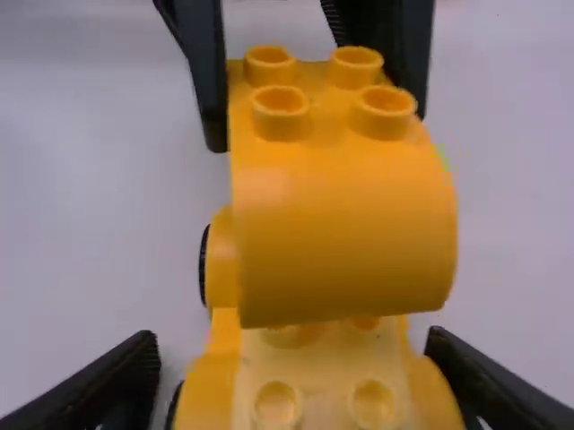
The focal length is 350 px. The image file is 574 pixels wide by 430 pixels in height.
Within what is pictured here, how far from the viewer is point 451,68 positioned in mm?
248

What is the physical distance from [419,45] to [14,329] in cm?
13.9

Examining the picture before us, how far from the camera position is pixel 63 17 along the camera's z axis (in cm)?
30.3

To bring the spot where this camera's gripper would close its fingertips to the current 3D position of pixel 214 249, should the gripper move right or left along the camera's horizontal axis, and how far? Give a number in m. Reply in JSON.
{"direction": "left", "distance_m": 0.018}

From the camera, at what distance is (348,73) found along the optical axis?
0.063 m

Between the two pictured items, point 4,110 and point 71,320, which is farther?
point 4,110

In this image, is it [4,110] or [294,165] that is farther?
[4,110]

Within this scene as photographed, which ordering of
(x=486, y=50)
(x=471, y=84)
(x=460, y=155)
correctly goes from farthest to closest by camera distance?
(x=486, y=50)
(x=471, y=84)
(x=460, y=155)

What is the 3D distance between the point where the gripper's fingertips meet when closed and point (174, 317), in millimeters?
43

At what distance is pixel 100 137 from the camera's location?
184 mm

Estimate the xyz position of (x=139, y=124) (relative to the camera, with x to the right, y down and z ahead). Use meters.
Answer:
(-0.082, -0.053, 0.193)

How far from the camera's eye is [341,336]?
6.3cm

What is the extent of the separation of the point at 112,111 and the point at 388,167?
0.199 meters

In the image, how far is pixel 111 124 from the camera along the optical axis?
19.2 cm

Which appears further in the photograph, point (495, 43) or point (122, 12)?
point (122, 12)

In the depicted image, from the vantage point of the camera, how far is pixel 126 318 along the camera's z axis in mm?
115

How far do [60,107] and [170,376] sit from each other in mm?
180

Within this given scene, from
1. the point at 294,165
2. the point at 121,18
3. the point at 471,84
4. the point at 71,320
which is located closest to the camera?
the point at 294,165

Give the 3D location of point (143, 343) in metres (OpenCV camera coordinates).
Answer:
(-0.036, 0.031, 0.086)

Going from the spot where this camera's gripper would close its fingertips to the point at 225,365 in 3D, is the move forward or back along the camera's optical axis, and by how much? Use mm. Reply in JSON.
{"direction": "back", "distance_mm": 32}

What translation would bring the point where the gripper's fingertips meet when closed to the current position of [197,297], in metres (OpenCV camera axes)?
(-0.032, -0.008, 0.026)

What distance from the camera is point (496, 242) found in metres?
0.140

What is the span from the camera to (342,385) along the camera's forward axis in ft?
0.194

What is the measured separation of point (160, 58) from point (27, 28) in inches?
5.20

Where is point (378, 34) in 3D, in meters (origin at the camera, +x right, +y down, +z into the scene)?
(0.019, -0.039, 0.073)

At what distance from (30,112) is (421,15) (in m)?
0.220

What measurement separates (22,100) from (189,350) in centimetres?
19.7
